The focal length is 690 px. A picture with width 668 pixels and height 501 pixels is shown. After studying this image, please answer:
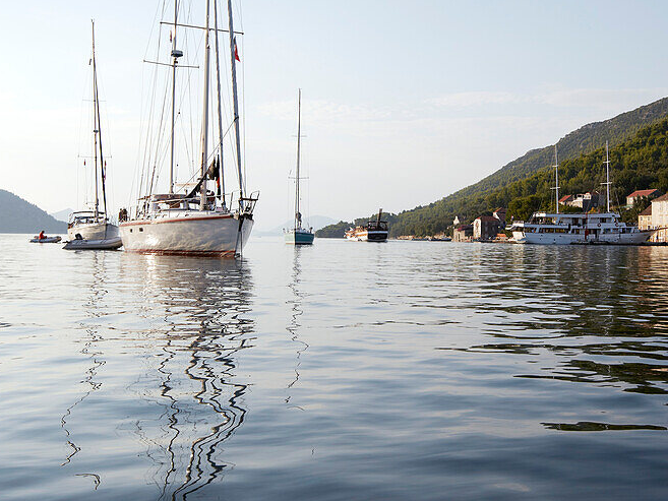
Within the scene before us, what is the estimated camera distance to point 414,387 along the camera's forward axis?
8890 millimetres

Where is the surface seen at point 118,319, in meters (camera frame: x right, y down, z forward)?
(-4.77, 1.53, 16.05)

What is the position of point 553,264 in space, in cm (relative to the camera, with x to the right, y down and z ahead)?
(1503, 100, 4622)

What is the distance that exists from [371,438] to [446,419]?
1.07 meters

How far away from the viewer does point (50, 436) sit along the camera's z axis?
690 centimetres

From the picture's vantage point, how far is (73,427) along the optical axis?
7.22 meters

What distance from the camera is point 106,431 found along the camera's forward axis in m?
6.99

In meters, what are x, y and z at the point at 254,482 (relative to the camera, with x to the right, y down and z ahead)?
(-0.58, 1.74, 5.36)

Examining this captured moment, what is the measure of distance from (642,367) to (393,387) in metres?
3.94

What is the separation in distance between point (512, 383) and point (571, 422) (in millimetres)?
1974

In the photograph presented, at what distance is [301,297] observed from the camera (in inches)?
863

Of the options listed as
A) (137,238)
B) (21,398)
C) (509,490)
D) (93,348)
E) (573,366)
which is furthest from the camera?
(137,238)

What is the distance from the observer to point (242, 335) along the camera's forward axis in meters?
13.4

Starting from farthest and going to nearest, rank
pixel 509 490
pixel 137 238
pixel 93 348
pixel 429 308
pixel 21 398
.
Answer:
pixel 137 238 > pixel 429 308 > pixel 93 348 > pixel 21 398 > pixel 509 490

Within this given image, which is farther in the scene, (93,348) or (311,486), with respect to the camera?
(93,348)

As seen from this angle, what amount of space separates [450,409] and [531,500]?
286cm

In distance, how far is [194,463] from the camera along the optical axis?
585 centimetres

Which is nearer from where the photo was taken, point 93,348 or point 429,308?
point 93,348

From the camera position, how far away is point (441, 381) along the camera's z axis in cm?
924

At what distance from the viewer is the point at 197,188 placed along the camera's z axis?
151 feet

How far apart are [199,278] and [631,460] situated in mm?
23985

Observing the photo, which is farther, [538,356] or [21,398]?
[538,356]

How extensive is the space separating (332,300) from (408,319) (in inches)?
207
